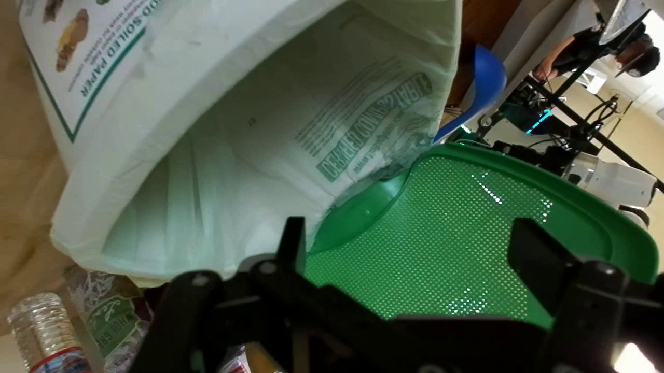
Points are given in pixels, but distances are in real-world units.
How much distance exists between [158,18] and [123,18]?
3.0 cm

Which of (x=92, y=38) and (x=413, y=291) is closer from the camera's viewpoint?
(x=92, y=38)

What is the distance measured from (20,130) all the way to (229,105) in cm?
21.4

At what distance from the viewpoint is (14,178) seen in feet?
1.27

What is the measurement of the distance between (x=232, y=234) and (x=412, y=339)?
0.792 ft

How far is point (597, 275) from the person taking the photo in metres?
0.11

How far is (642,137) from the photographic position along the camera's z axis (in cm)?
292.1

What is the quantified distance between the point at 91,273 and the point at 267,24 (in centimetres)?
52.3

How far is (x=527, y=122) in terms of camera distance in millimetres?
1430

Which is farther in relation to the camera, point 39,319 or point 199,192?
point 39,319

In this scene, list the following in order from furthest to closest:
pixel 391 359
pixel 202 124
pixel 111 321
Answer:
pixel 111 321 → pixel 202 124 → pixel 391 359

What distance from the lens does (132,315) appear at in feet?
1.68

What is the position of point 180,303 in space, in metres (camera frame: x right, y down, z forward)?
(-0.040, 0.030, 0.098)

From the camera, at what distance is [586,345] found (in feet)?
0.25

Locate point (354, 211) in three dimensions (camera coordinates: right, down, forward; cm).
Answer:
(1.7, 2.1, 32.7)

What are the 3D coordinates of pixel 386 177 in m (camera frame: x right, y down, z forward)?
(0.044, -0.008, 0.323)

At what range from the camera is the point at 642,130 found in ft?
9.60

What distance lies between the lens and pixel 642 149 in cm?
291.2

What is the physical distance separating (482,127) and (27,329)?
129.8cm

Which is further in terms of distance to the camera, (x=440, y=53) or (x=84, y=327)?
(x=84, y=327)

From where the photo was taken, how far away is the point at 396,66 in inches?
10.98

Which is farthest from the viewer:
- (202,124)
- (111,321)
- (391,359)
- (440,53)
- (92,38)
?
(111,321)

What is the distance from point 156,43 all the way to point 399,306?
9.80 inches
